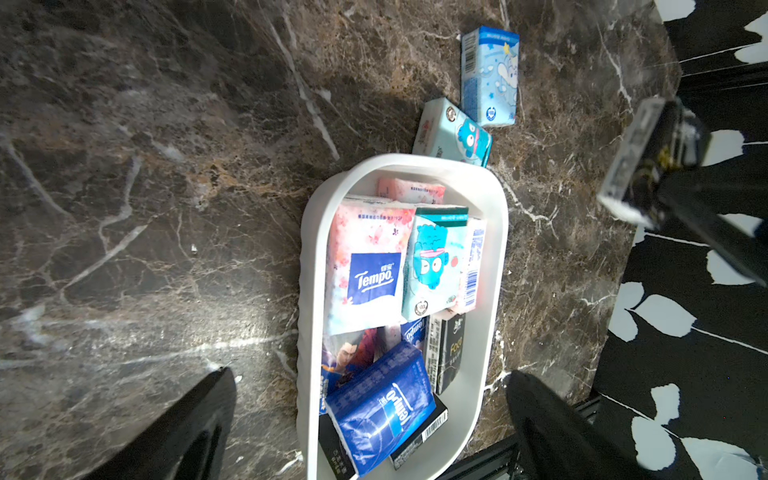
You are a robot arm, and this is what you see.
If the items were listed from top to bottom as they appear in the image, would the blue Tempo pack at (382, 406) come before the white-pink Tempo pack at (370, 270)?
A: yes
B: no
B
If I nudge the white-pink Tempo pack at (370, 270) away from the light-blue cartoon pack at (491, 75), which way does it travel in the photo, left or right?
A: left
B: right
A
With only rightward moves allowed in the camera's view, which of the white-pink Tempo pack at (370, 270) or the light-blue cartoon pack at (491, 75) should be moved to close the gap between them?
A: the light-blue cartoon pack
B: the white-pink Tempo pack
B
